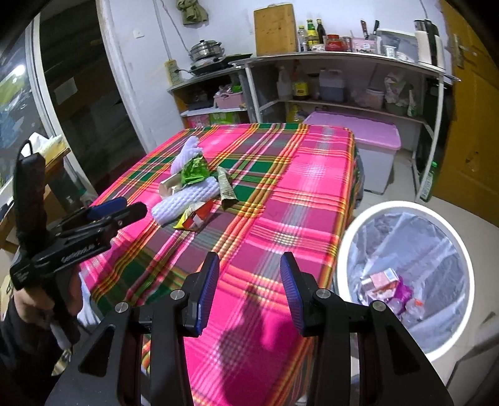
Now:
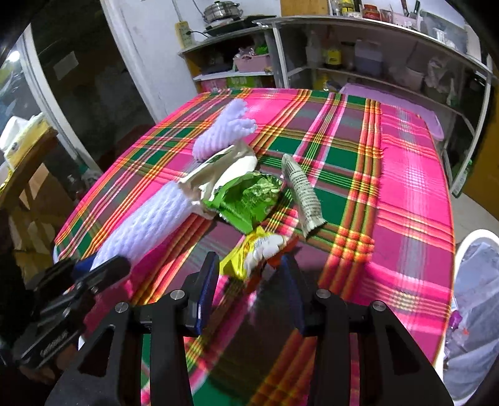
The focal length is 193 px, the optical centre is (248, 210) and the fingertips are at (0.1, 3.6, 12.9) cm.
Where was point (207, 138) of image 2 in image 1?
[177, 160]
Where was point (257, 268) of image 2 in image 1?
[190, 215]
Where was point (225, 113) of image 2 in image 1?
[185, 145]
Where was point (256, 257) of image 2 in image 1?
[190, 210]
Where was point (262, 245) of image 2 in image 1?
[194, 206]
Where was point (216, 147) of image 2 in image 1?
[182, 165]
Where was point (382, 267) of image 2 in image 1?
[268, 220]
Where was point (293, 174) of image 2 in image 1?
[219, 175]
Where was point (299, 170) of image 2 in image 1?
[223, 173]
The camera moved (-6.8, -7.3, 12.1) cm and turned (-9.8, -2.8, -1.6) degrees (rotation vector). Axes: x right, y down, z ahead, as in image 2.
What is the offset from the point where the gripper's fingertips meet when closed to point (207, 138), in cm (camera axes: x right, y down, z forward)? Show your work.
Match in image 1: (177, 160)
Lens distortion: too large to triangulate
Depth ≈ 20.1 cm
Right of the camera ≈ -4.5 cm
Down from the camera ≈ -8.0 cm
From the fingertips = (right, down, depth) - fingertips = (-4.5, -8.0, 20.1) - (0.1, 3.6, 12.9) = (-4.6, -11.6, 7.2) cm
Between the fingers? no
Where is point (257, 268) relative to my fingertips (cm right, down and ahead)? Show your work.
Match in image 1: (190, 215)
Lens distortion: small
Without the rotation = (190, 215) rotated by (9.8, 2.8, 1.6) degrees = (200, 180)
Disparity in y = 180 - 268 = -88 px
Pixels from centre = 180 - 210 = -30 px
Depth = (focal length · move down - pixels from centre · move ahead) / disparity = (193 · (-7.3) - (-30) · 12.1) / (-88) = (-1408.9 - (-363)) / (-88) = -1045.9 / (-88) = 11.9 cm
Right of the camera = (x - centre x) · depth / focal length = (257 - 248) · 11.9 / 193 = 0.6 cm
Down from the camera = (y - centre y) · depth / focal length = (268 - 210) · 11.9 / 193 = 3.6 cm
From the fingertips = (right, down, depth) - fingertips = (0.6, 3.6, 11.9) - (0.1, 3.6, 12.9) = (0.5, 0.0, -1.0) cm
Between the fingers? yes
